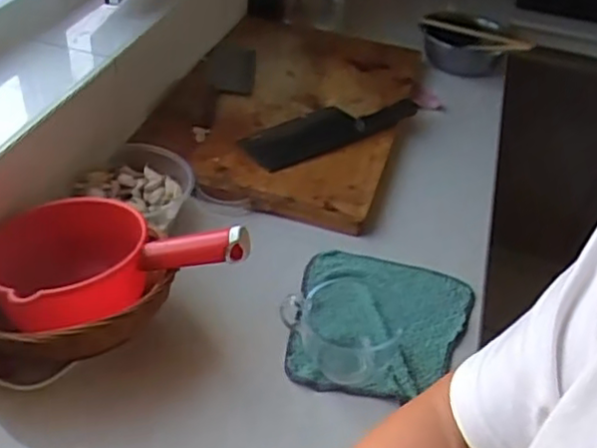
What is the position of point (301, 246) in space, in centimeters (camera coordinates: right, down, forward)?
(0.4, 3.1, 89.0)

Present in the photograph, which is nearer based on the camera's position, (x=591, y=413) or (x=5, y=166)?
(x=591, y=413)

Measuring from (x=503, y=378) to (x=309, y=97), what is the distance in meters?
0.902

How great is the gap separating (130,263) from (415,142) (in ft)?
2.077

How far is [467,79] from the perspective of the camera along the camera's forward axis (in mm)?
1330

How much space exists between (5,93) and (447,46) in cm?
84.8

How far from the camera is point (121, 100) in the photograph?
102.5 cm

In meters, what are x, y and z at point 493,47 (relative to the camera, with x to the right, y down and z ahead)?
(0.397, -0.358, 1.354)

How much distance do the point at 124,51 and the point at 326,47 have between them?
1.652 feet

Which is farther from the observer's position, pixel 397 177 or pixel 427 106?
pixel 427 106

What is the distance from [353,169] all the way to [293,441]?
459 mm

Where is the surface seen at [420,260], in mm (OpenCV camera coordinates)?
(189, 57, 1035)

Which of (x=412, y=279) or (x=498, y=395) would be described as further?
(x=412, y=279)

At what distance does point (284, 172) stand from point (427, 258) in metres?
0.265

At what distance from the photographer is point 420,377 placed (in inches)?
29.09

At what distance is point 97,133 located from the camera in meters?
0.999

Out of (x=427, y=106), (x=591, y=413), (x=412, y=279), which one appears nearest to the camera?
(x=591, y=413)

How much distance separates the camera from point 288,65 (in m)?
1.268

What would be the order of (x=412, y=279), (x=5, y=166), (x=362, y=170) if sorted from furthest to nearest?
(x=362, y=170)
(x=412, y=279)
(x=5, y=166)

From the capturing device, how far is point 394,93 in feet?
3.947

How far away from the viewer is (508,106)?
4.405 feet

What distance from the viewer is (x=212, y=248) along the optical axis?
676 mm

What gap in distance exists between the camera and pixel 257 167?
985 millimetres
